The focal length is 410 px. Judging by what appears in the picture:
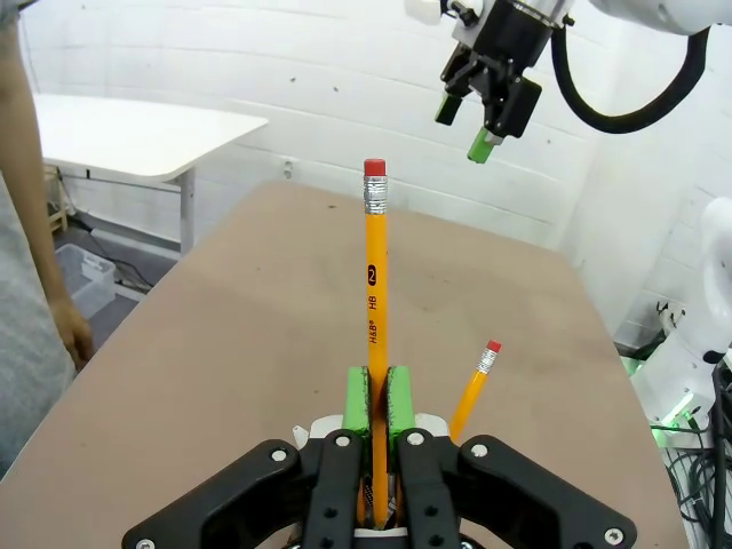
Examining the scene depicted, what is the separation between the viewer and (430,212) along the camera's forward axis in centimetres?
172.3

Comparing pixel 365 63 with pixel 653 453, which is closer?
pixel 653 453

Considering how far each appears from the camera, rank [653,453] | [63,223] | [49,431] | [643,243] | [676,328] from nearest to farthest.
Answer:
[49,431] → [653,453] → [676,328] → [643,243] → [63,223]

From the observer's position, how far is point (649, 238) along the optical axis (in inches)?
60.95

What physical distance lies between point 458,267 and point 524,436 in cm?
29.5

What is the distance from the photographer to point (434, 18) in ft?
1.032

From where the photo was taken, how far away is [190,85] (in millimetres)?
1510

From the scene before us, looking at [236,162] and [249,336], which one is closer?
[249,336]

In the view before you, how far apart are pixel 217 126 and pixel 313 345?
2.608 feet

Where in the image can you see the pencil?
[374, 299]

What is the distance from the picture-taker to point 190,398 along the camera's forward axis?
31.2 cm

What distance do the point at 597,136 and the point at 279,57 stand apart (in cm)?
130.8

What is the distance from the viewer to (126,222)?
1.941m

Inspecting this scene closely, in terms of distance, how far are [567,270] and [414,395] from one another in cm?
45.9

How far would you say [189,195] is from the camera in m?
0.946

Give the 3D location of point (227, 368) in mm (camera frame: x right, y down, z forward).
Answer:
(-122, 79, 348)

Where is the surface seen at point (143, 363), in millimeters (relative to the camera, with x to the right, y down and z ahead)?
(-198, 74, 328)

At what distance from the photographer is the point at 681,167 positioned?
4.441ft
